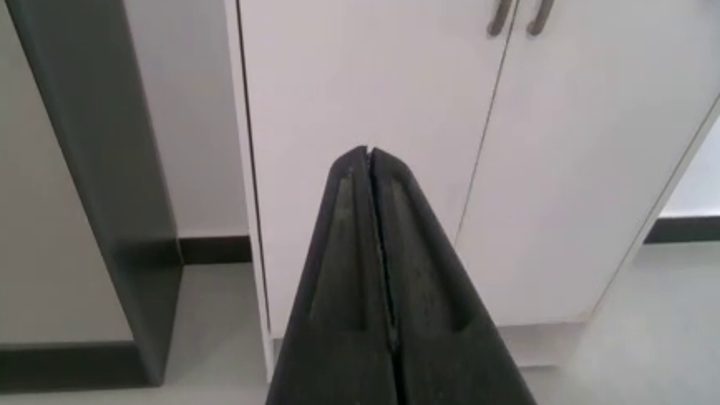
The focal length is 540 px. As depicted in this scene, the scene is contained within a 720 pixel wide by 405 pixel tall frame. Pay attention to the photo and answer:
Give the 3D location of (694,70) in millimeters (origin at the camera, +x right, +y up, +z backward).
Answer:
(324, 129, -553)

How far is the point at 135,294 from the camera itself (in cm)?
72.2

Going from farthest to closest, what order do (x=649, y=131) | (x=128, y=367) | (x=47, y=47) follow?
1. (x=128, y=367)
2. (x=649, y=131)
3. (x=47, y=47)

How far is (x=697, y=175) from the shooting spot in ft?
3.620

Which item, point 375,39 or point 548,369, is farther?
point 548,369

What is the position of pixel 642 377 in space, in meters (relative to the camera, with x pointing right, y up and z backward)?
(0.470, -0.293, -0.957)

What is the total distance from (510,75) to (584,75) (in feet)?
0.244

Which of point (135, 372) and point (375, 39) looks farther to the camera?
point (135, 372)

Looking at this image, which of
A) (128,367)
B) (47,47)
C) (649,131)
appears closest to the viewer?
(47,47)

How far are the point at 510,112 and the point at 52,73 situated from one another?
438 millimetres

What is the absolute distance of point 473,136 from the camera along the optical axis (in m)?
0.578

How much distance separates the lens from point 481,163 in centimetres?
60.7

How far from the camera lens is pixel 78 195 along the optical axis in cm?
55.7

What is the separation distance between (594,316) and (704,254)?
458 mm

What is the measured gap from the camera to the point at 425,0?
0.461m

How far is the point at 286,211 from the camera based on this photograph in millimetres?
612

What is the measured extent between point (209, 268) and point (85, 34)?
573mm

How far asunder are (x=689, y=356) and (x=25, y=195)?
3.464 feet

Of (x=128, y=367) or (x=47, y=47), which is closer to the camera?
(x=47, y=47)

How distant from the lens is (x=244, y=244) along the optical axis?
1.041 meters

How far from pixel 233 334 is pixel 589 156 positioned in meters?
0.649

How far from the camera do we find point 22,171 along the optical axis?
52.8 centimetres

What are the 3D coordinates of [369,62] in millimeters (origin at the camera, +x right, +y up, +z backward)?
(6, 126, -494)
